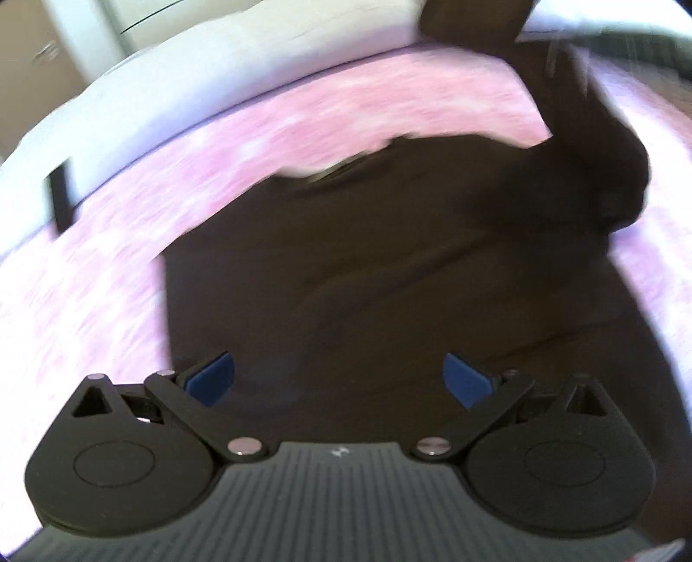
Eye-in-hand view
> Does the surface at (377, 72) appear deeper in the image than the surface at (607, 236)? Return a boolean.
true
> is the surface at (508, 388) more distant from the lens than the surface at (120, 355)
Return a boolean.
false
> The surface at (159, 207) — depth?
16.4 inches
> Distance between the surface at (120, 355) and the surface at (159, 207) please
9.0 inches
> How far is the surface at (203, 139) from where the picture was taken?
19.4 inches
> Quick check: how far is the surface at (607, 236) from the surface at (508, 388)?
12.1 inches
